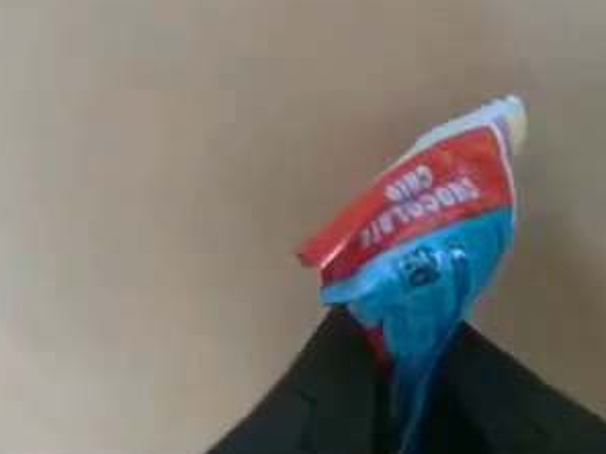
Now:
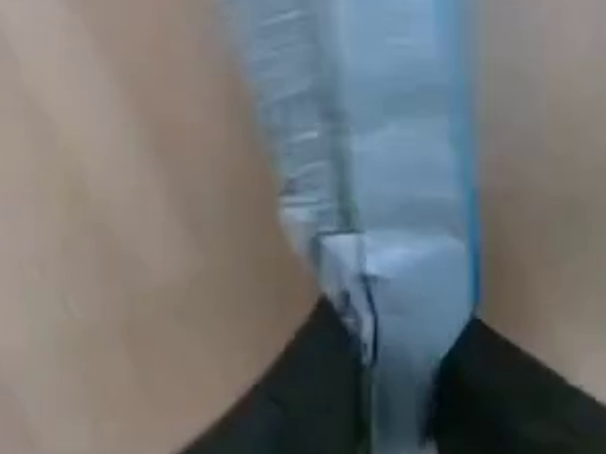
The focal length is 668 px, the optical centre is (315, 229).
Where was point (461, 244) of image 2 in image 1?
moved
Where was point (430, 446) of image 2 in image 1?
on the gripper
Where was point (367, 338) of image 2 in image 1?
moved
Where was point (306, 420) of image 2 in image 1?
on the gripper
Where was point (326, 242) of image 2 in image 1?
moved
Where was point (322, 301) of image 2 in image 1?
on the gripper
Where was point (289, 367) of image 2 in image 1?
on the gripper
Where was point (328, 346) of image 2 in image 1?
on the gripper
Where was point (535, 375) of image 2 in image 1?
on the gripper
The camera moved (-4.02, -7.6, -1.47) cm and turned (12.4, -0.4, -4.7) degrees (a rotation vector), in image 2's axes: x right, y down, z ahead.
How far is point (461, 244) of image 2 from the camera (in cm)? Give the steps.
Match in image 1: it moved, so can't triangulate
Estimated depth: about 9.0 cm
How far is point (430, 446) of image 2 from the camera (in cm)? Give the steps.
Match in image 1: it moves with the camera, so can't triangulate
Estimated depth: about 9.5 cm
